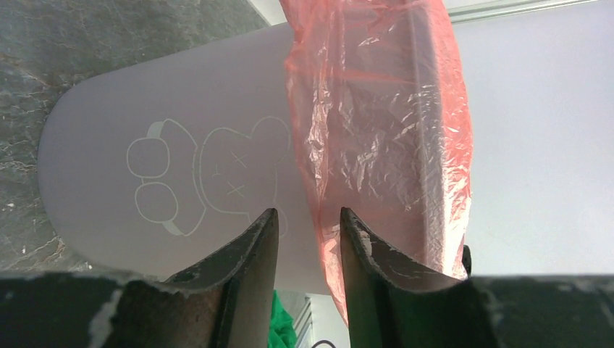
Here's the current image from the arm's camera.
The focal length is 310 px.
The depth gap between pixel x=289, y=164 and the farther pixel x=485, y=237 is 623 millimeters.
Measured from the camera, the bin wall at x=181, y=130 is 183 millimeters away.
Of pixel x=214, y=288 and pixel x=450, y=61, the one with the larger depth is pixel x=450, y=61.
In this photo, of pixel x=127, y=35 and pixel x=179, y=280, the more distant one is pixel x=127, y=35.
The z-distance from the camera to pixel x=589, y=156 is 722 millimeters.
